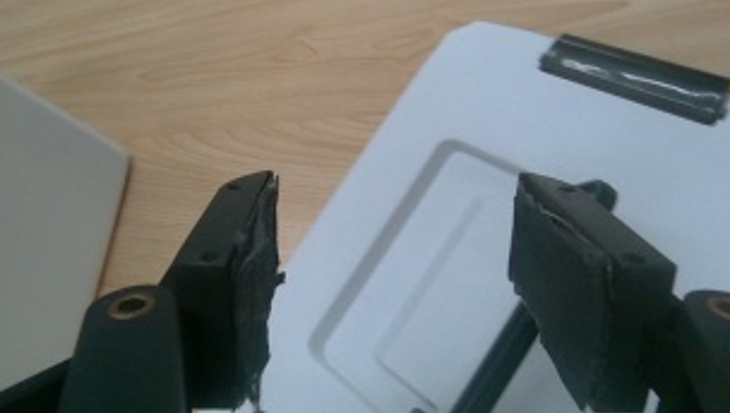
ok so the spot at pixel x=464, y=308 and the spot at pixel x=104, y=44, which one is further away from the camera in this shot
The farther one is the spot at pixel x=104, y=44.
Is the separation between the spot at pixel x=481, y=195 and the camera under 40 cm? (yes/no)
yes
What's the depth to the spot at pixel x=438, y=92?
That's 24.1 cm.
